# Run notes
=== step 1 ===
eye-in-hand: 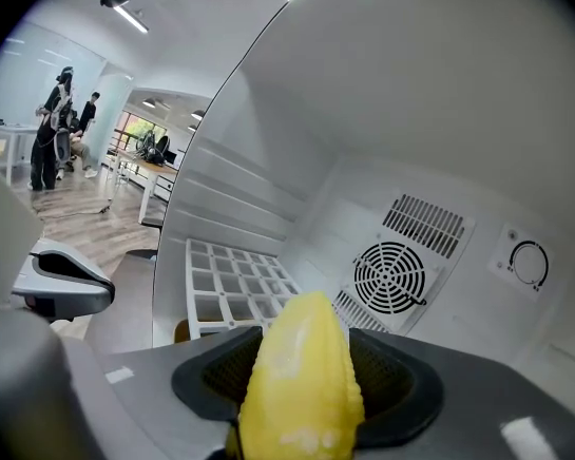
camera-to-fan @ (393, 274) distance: 6 inches
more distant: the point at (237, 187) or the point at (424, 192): the point at (237, 187)
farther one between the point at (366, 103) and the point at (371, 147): the point at (371, 147)
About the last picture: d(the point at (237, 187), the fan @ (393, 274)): 9 inches
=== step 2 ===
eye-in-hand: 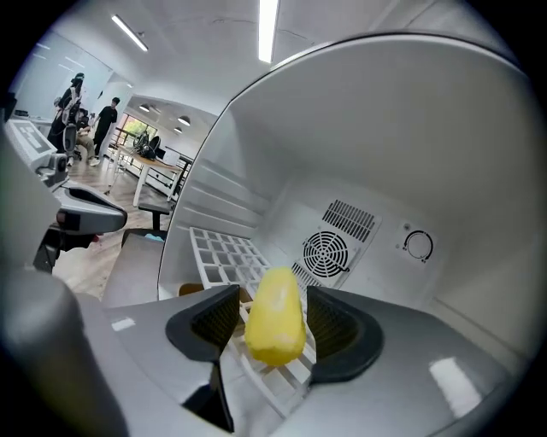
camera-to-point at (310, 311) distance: 3 inches
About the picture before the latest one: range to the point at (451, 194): 5 inches
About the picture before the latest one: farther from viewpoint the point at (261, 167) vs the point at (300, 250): the point at (300, 250)
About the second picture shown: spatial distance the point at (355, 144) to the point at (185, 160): 129 inches
